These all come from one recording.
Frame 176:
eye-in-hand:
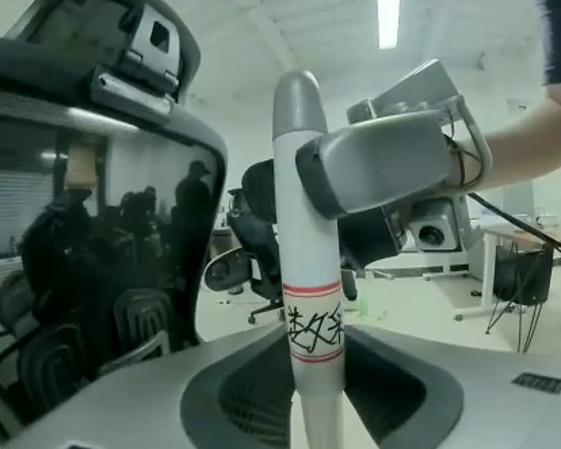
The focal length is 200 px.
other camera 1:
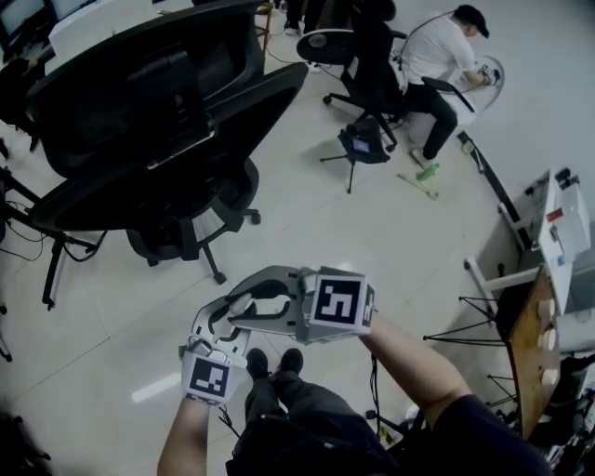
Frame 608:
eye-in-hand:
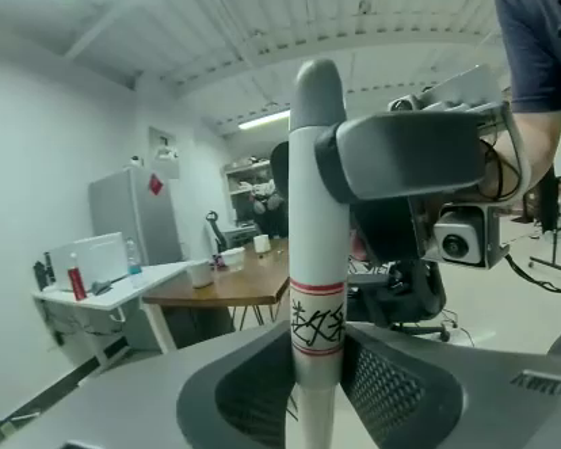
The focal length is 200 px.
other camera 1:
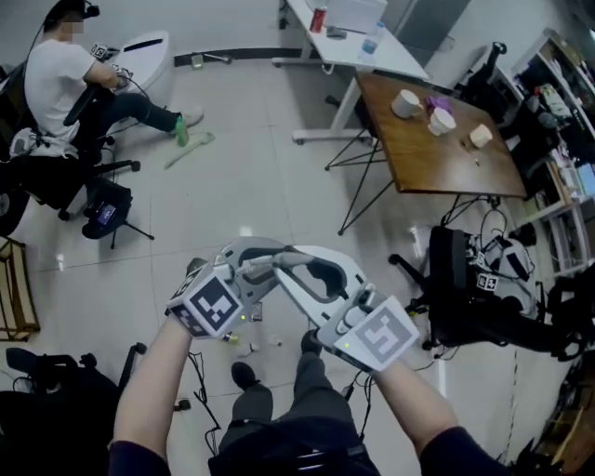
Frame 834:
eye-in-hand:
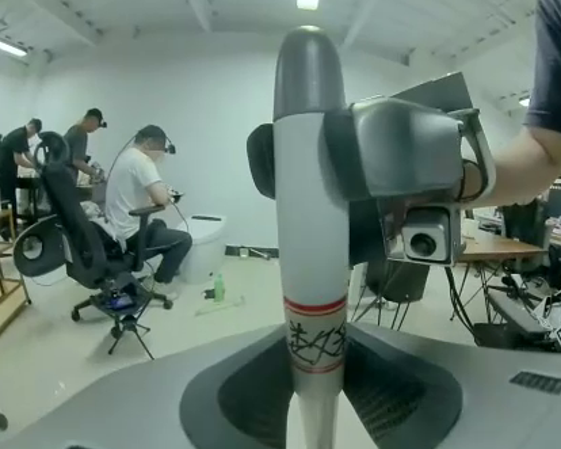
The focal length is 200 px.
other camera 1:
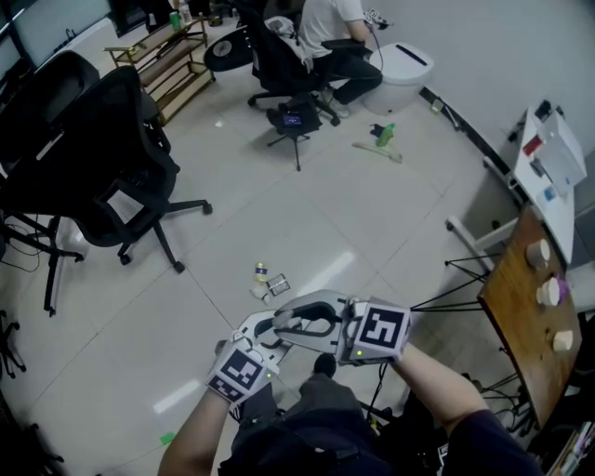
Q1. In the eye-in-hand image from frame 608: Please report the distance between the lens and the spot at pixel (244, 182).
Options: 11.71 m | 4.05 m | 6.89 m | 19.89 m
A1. 4.05 m

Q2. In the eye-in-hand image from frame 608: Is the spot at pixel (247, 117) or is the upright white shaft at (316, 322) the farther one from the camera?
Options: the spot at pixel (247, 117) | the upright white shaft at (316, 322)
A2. the spot at pixel (247, 117)

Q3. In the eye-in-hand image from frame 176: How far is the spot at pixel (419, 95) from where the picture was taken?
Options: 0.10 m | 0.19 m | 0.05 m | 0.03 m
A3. 0.10 m

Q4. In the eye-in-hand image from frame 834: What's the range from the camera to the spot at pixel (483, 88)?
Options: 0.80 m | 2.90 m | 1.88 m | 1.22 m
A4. 1.88 m

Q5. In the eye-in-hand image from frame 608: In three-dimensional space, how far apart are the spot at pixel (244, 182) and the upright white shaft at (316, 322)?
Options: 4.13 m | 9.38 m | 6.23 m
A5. 4.13 m

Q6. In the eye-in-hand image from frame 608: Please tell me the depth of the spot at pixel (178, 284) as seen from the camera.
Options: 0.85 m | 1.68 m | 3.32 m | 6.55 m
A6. 0.85 m

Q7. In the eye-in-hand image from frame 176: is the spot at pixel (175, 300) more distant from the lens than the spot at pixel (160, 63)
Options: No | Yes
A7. Yes

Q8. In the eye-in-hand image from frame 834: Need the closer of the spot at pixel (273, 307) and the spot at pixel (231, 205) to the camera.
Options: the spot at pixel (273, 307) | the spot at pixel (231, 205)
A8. the spot at pixel (273, 307)

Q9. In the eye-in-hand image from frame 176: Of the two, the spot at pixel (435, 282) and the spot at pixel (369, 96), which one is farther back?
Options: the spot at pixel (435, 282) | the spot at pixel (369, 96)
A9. the spot at pixel (369, 96)

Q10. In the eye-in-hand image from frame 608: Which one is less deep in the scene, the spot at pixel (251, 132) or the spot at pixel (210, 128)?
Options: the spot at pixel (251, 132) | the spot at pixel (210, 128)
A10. the spot at pixel (210, 128)

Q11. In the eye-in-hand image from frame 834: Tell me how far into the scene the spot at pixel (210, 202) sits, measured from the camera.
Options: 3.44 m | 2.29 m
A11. 2.29 m

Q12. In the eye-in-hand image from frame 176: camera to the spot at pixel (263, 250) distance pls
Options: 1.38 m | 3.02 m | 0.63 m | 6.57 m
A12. 1.38 m

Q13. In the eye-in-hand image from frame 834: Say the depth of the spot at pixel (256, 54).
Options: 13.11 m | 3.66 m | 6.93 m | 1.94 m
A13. 1.94 m

